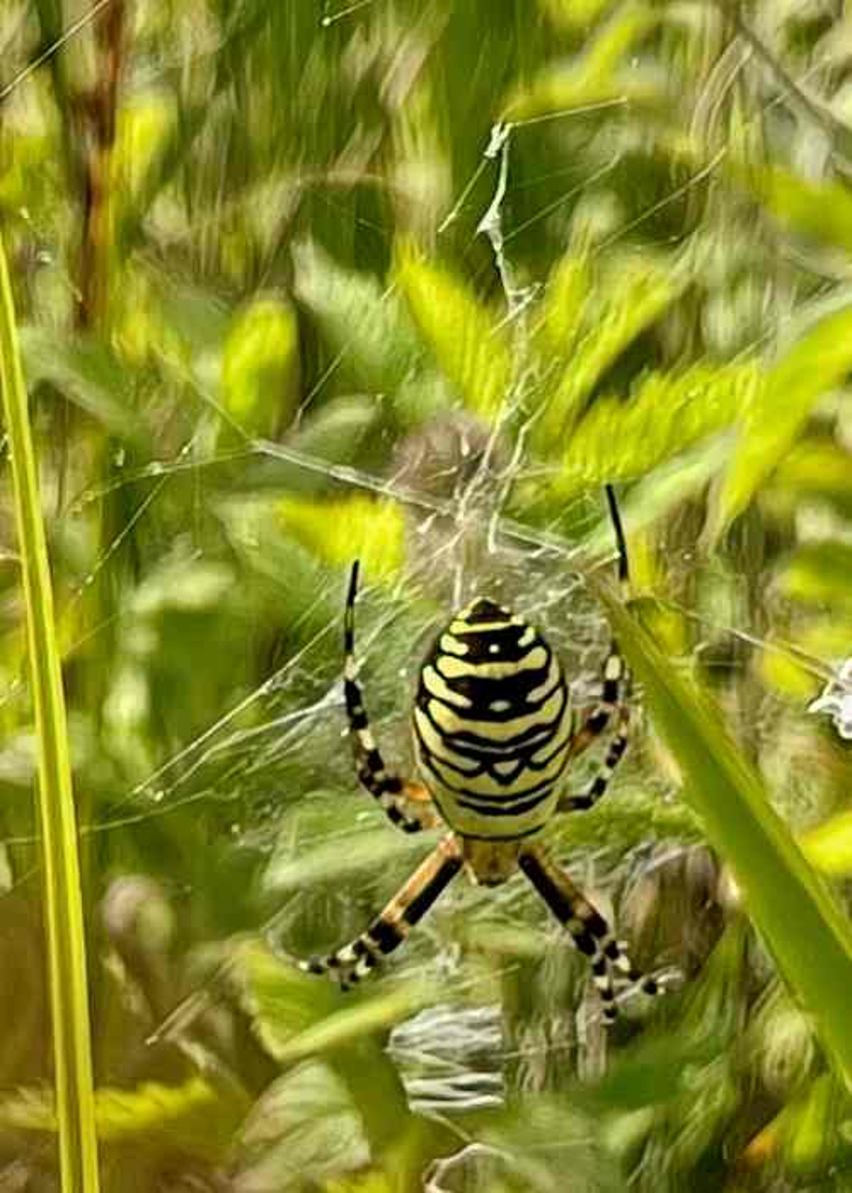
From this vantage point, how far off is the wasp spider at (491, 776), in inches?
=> 7.3
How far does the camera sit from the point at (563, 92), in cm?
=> 19.4
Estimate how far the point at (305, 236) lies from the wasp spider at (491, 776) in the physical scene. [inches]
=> 1.7
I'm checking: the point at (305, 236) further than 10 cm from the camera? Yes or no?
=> yes
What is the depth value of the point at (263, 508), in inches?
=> 7.8
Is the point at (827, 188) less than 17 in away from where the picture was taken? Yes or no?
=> yes
